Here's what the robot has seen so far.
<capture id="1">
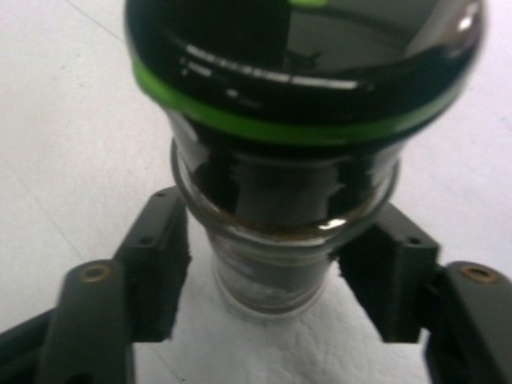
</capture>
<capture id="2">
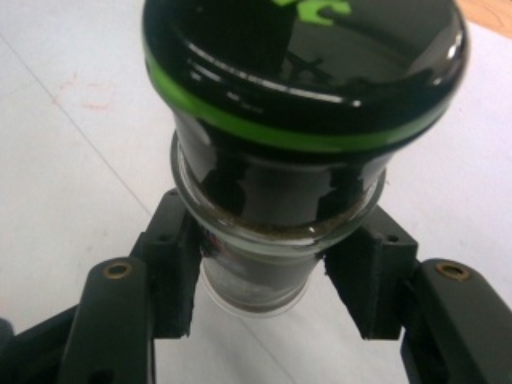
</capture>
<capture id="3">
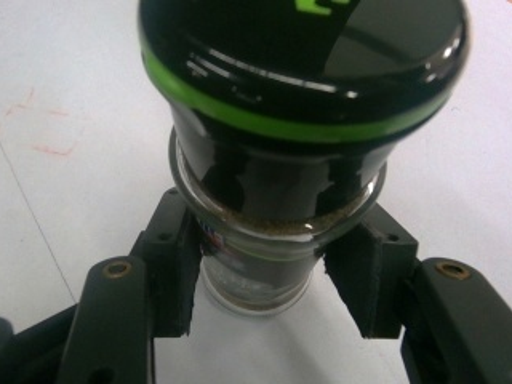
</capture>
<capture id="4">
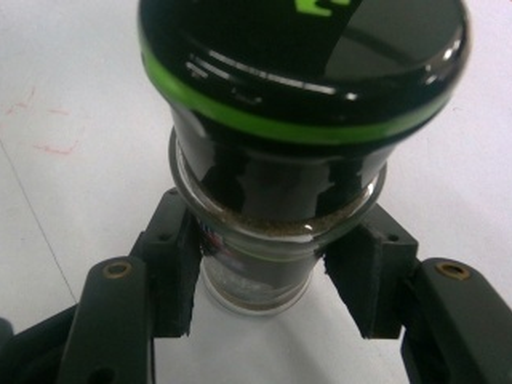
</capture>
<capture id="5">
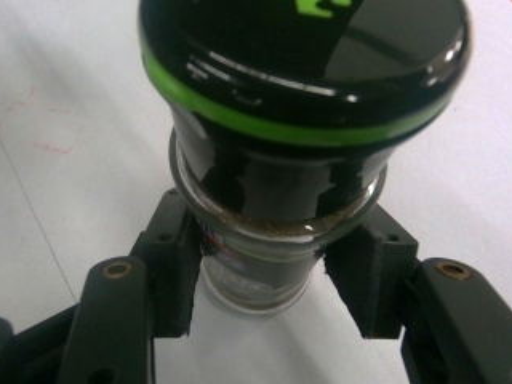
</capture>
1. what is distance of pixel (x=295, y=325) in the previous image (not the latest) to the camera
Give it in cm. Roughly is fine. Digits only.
13
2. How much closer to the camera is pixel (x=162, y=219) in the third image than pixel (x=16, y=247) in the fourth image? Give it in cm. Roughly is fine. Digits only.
6
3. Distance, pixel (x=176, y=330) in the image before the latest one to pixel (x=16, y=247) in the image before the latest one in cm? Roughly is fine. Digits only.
10
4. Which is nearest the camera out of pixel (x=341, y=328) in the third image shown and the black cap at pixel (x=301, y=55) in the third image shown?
black cap at pixel (x=301, y=55) in the third image shown
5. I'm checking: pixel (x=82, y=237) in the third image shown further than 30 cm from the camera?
No.
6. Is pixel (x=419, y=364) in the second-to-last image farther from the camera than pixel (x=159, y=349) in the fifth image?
No.
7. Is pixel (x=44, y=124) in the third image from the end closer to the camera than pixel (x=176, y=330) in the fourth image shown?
No.
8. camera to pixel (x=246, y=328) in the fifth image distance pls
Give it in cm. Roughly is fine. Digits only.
12
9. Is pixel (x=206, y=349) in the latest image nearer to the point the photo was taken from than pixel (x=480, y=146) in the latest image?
Yes.
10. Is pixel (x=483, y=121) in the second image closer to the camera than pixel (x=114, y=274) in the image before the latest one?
No.
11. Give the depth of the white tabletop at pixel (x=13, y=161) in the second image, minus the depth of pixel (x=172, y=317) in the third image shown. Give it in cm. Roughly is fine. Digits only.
14
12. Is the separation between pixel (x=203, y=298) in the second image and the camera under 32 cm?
Yes.
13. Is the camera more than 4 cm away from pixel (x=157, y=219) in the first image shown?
Yes.
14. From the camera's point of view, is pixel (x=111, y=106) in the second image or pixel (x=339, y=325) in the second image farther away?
pixel (x=111, y=106) in the second image
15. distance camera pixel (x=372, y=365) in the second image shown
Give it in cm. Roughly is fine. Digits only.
16
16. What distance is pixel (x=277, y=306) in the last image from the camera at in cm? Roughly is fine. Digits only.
11
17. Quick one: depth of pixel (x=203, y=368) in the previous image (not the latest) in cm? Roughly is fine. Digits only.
12
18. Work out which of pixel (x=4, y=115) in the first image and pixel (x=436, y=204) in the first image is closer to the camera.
pixel (x=436, y=204) in the first image
